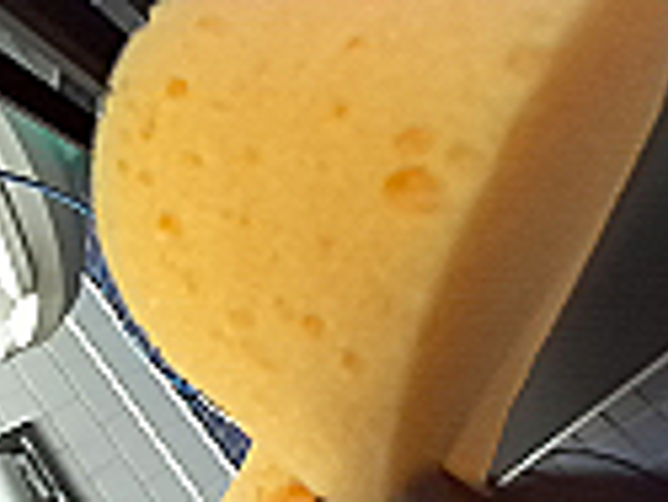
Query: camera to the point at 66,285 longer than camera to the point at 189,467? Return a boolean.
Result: false
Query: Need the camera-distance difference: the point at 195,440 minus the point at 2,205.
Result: It's 0.625 m deeper.
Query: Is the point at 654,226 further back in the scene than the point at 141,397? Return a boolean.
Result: false
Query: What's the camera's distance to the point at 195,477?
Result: 1.038 m, roughly.
